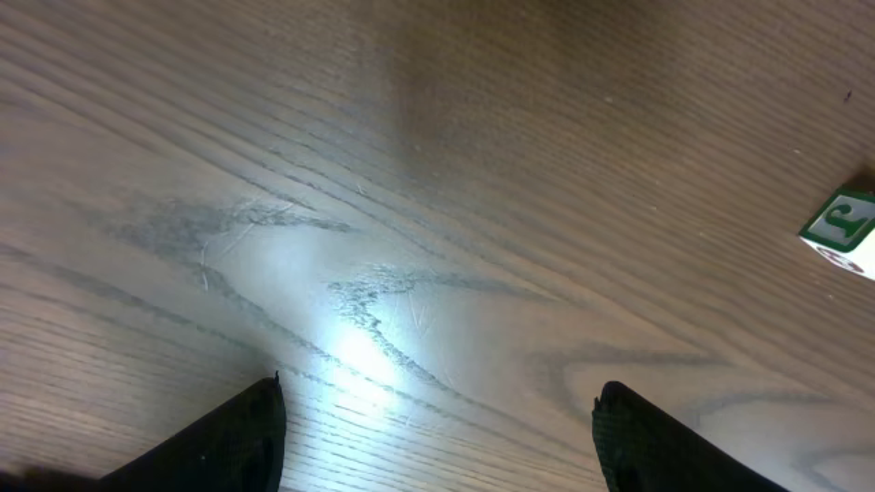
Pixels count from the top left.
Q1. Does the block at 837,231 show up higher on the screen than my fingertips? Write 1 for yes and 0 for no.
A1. 1

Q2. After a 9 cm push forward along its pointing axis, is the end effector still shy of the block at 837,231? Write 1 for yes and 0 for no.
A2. 1

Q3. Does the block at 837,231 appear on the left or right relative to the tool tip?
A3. right

